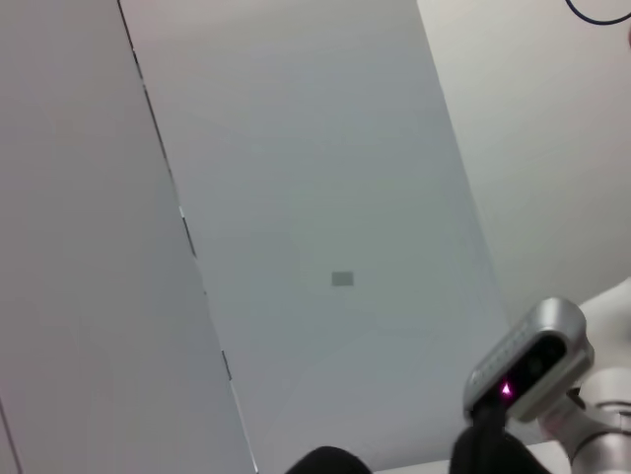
[request] Give me the depth of the surface at (272, 109). In centimeters, please. Roughly is fine. Say it as you would aloud.
[reply] eighty-eight centimetres
[request] Give me the depth of the surface at (272, 317). In centimeters, please. Roughly is fine. Say it as you would aloud.
[reply] eighty-nine centimetres
[request] Give me the depth of the surface at (35, 193). In centimeters, please. Roughly is fine. Say it as you would aloud.
[reply] sixty-two centimetres
[request] Give me the depth of the surface at (533, 218). In centimeters, please. Roughly is fine. Say it as you would aloud.
[reply] eighty-three centimetres
[request] Give me the depth of the surface at (309, 40). In centimeters, please. Roughly is fine. Say it as you would aloud.
[reply] eighty-seven centimetres
[request] Give me the depth of the surface at (432, 434). In centimeters, please. Roughly is fine. Say it as you would aloud.
[reply] eighty-six centimetres
